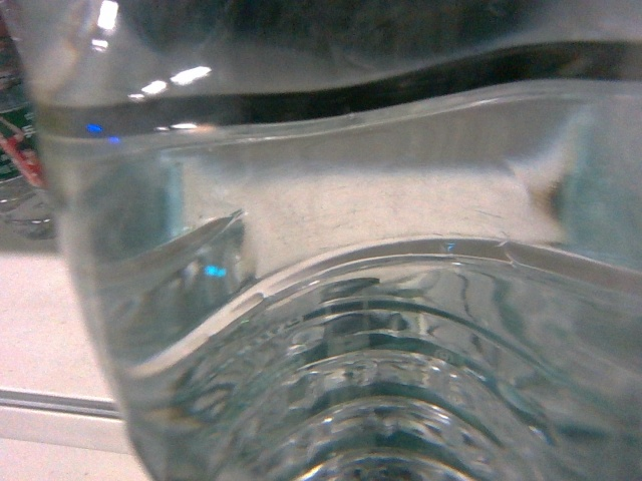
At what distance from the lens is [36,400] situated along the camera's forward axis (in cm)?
21.4

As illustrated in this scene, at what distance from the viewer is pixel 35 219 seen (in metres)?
0.275

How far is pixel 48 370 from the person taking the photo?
22.6cm

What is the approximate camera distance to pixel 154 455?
19.1cm
